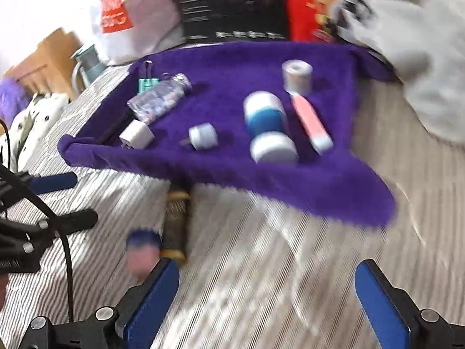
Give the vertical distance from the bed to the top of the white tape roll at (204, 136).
27mm
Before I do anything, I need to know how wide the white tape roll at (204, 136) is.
28mm
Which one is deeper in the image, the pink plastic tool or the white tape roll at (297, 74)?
The white tape roll
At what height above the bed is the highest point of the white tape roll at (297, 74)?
35mm
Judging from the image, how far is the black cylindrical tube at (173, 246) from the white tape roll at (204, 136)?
107mm
